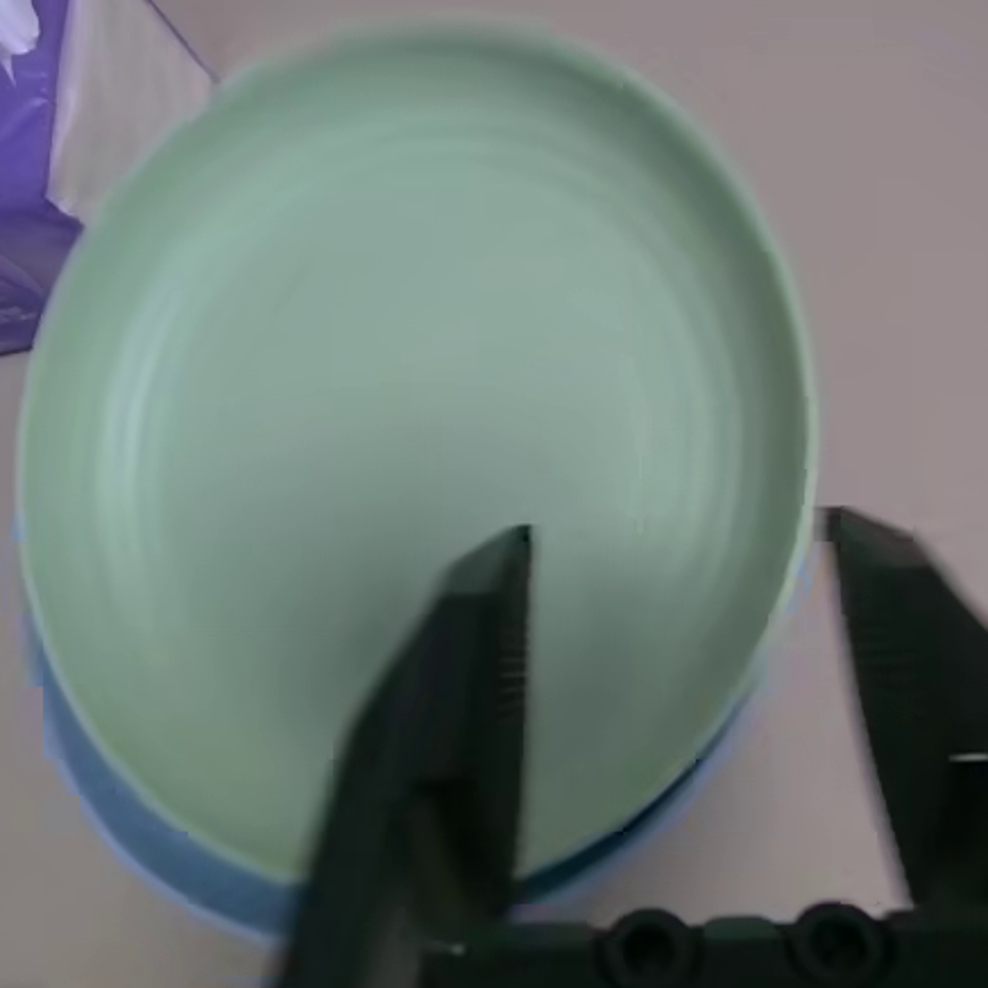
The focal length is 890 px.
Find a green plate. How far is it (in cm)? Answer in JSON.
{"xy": [409, 415], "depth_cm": 22.6}
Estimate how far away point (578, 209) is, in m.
0.220
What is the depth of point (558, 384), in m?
0.219
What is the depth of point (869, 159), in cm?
23.2
